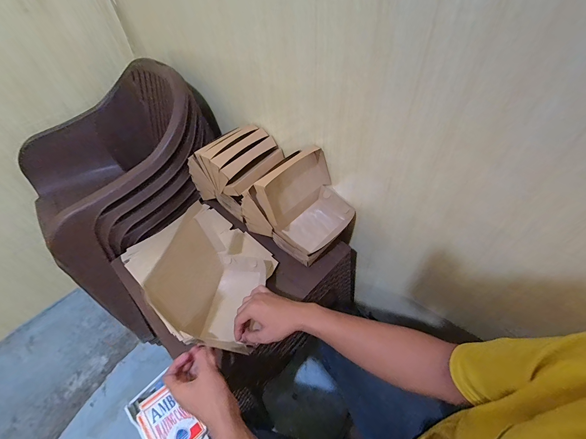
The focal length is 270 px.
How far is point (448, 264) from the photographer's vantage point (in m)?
0.57

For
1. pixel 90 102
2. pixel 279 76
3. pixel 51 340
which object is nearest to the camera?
pixel 279 76

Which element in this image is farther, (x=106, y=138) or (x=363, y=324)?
(x=106, y=138)

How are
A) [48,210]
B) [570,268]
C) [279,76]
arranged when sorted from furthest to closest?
[48,210] > [279,76] > [570,268]

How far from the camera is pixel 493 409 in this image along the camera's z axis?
286 millimetres

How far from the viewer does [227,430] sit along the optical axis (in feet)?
1.20

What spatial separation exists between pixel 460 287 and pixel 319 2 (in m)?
0.62

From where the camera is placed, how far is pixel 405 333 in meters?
0.42

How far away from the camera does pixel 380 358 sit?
419mm

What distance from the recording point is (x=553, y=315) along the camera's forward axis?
473 millimetres

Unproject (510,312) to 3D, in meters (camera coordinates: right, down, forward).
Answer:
(0.432, 0.186, 0.535)

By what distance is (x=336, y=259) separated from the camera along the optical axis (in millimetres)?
648

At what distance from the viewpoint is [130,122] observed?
40.69 inches

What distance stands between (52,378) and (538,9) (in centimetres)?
171.0

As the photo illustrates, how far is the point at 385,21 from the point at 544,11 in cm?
18.0

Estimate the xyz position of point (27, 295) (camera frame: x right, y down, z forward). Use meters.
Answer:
(-1.223, 0.351, 1.221)

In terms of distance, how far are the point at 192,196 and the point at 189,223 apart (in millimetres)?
320

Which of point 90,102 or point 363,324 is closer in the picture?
point 363,324

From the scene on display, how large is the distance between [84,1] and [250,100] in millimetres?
797

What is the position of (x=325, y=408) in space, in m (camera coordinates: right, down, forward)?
(0.115, 0.675, 0.955)

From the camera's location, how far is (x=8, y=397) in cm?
105.0

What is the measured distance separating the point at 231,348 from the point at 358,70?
537mm

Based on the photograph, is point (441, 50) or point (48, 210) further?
point (48, 210)
